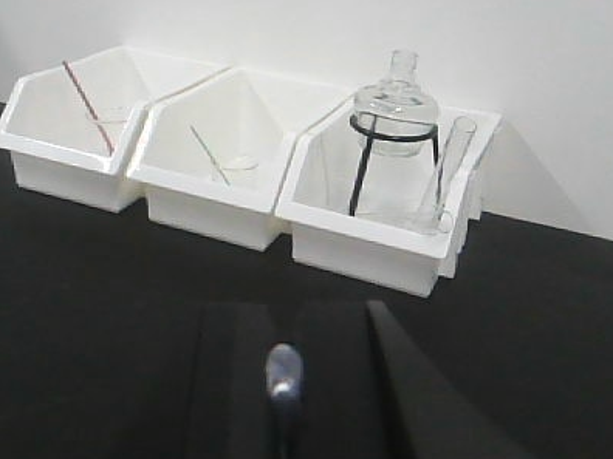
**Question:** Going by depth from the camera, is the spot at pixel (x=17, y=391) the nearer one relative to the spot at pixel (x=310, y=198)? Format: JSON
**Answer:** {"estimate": true}

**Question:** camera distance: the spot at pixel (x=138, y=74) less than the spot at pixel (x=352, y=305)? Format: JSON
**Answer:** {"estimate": false}

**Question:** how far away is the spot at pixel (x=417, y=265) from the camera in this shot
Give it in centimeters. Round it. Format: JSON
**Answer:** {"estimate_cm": 66}

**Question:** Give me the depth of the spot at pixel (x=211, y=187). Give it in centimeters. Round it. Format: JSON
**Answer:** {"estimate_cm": 70}

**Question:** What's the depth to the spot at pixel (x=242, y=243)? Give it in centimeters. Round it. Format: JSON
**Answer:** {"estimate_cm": 73}

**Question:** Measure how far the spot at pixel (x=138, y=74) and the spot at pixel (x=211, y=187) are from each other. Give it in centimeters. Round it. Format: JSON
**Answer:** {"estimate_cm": 30}

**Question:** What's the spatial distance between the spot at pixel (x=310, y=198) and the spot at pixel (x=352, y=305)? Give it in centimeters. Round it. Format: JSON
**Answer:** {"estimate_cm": 59}

